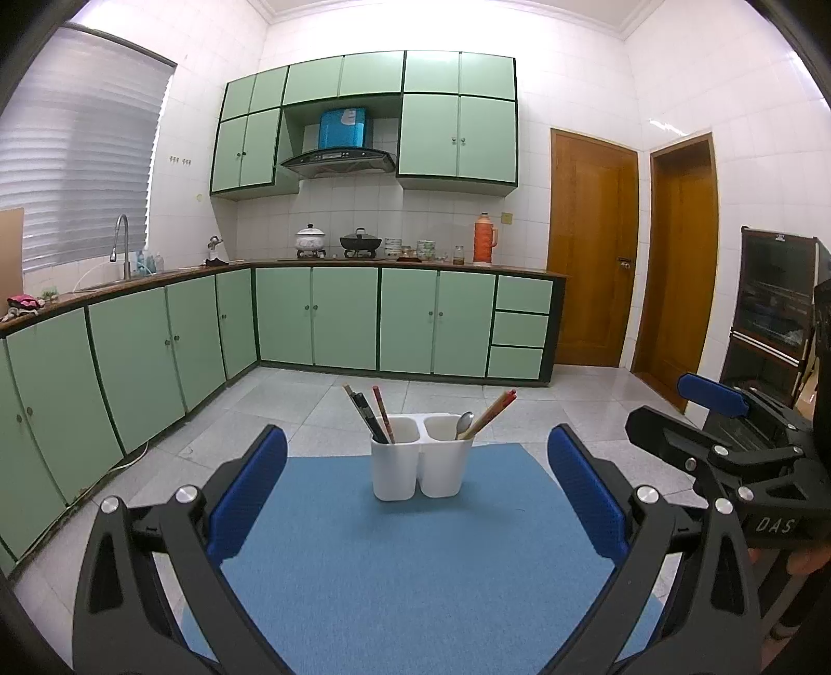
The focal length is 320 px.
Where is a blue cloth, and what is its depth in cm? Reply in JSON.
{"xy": [477, 582], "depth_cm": 30.6}
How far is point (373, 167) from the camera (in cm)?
210.0
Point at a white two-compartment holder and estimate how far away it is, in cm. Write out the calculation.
Location: (425, 450)
Edges: (371, 458), (467, 454)
Span in the image = sqrt((467 - 371)^2 + (458 - 454)^2) = 96 px
True span ≈ 13.7 cm
Depth = focal length * true span / span in the image = 320 * 13.7 / 96 = 45.7 cm
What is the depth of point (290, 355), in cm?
215.0
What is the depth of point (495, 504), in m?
0.45
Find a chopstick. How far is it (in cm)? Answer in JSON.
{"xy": [509, 397], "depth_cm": 39.2}
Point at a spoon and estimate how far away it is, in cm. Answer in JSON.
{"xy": [466, 420], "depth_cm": 46.8}
